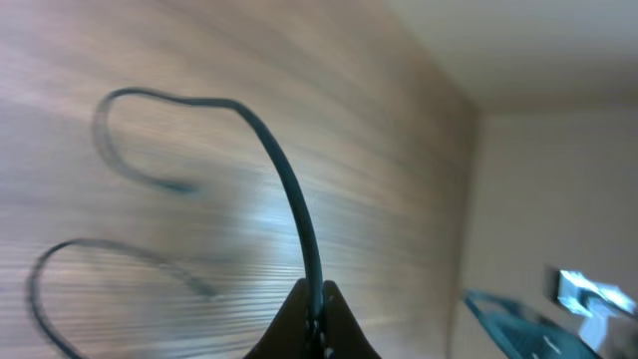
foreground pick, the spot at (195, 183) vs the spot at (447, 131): spot at (195, 183)
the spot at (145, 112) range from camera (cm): 33.4
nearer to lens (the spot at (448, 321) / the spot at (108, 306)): spot at (108, 306)
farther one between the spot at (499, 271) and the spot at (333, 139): spot at (499, 271)
